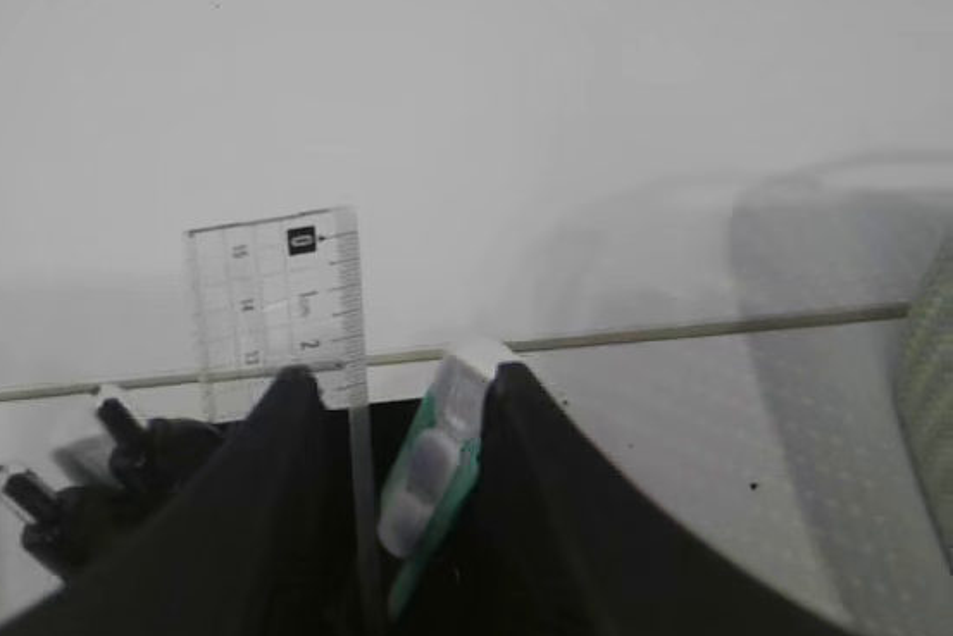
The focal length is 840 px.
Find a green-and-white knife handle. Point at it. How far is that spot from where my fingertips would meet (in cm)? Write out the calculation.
Where the fingertips would meet: pixel (397, 389), depth ≈ 12.1 cm
Green-and-white knife handle: pixel (428, 467), depth ≈ 15.3 cm
Ahead = object depth − fingertip depth = 15.3 − 12.1 = 3.2 cm
Right of the fingertips ≈ 0.5 cm
Down from the fingertips ≈ 2.1 cm
Total distance = √(ahead² + right² + down²) = √(3.2² + 0.5² + 2.1²) = 3.9 cm
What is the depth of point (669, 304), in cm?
29.0
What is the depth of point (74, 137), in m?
0.340
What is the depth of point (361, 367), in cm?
15.4
